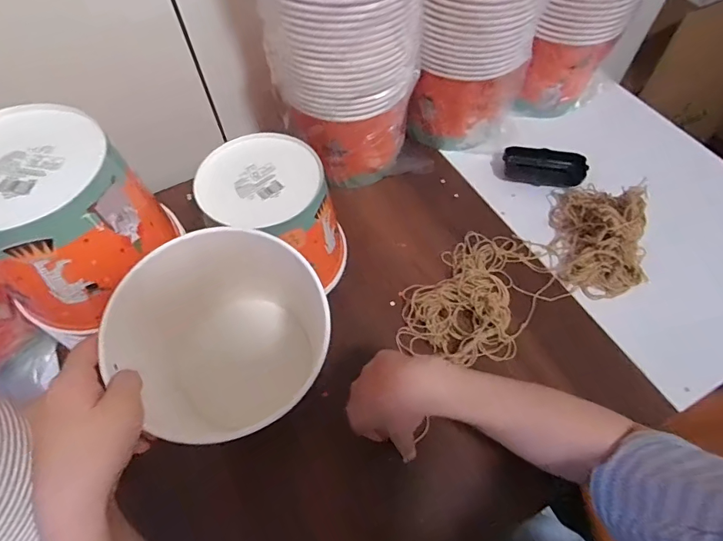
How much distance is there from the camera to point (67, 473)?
253 mm

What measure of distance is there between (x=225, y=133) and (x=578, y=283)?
518 mm

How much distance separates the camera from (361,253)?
564mm

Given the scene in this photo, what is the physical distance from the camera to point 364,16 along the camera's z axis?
39.9 centimetres

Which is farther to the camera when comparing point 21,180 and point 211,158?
point 211,158

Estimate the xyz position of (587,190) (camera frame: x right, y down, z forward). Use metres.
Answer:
(0.294, -0.105, 0.576)

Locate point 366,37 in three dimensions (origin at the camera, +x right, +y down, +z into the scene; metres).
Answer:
(0.005, -0.219, 0.416)

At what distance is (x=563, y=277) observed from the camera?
54.2 cm

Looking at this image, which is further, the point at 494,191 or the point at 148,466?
the point at 494,191

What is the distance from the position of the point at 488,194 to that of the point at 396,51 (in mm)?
261

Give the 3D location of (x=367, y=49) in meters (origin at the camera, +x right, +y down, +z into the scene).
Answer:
(0.006, -0.213, 0.425)

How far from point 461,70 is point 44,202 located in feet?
1.480

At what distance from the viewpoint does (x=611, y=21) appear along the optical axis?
55.8 cm

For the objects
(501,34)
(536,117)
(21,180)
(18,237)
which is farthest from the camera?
(536,117)

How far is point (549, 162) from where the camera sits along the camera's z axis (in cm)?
62.3

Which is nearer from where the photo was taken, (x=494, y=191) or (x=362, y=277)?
(x=362, y=277)

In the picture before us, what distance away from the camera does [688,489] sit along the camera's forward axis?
28.5 cm

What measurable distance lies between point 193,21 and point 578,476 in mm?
601

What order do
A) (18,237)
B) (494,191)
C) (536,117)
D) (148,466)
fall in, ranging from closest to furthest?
(18,237) → (148,466) → (494,191) → (536,117)

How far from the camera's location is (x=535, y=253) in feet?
1.856

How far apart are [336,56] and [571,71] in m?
0.383

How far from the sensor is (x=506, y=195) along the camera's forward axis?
0.620 metres

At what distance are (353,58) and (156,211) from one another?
237 millimetres
